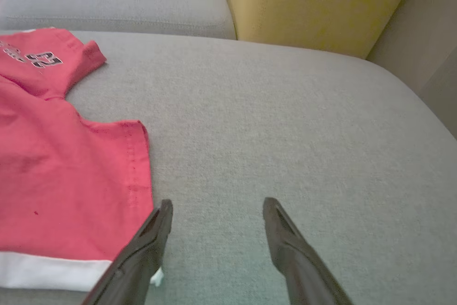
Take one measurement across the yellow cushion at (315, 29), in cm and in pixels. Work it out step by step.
Real span ≈ 31.2 cm
Opposite edges: (236, 29), (383, 29)
Apparent span = 383 - 236 = 147 px
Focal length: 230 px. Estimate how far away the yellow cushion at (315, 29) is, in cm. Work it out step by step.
Distance = focal length * real span / apparent span = 230 * 31.2 / 147 = 48.8 cm
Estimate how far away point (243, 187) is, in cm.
20.5
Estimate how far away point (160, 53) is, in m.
0.333
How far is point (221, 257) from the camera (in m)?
0.173
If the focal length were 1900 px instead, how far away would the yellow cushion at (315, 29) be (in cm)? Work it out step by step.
Distance = focal length * real span / apparent span = 1900 * 31.2 / 147 = 403.3 cm
